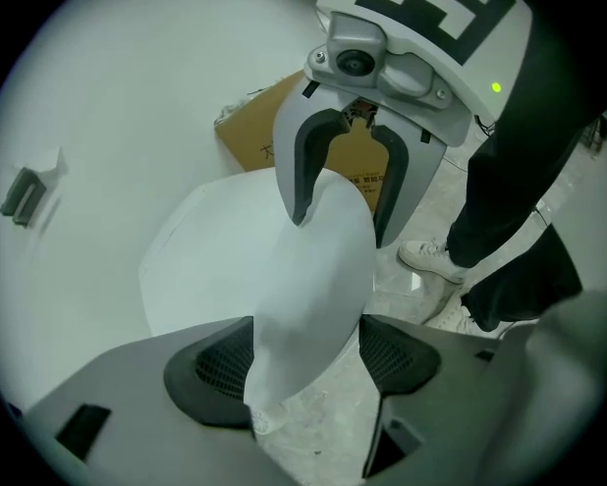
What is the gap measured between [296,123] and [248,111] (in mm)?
669

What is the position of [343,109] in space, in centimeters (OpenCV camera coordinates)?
(2.4, -8.0, 7.0)

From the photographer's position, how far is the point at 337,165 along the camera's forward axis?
590 mm

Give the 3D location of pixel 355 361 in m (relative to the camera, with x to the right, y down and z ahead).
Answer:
(0.173, 0.404, 0.409)

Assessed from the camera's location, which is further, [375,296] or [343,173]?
[343,173]

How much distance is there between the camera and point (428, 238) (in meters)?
0.533

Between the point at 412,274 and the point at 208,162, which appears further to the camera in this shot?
the point at 208,162

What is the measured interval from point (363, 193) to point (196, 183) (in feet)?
2.670

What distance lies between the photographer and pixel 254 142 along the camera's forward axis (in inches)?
24.64

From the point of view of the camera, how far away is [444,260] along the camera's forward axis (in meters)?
0.406

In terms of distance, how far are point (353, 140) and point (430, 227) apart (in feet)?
1.659

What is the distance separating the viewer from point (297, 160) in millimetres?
104

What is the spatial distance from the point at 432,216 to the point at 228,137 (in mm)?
1103

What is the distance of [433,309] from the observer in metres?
0.395

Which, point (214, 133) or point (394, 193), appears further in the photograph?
point (214, 133)

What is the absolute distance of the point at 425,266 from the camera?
462 mm

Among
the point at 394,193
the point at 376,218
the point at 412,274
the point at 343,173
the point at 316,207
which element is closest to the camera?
the point at 394,193

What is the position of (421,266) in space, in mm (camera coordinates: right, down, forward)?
(450, 90, 474)

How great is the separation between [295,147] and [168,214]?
725mm

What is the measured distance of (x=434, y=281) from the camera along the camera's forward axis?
44.3cm

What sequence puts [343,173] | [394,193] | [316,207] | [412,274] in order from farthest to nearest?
[343,173]
[412,274]
[316,207]
[394,193]

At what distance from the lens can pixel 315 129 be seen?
86mm
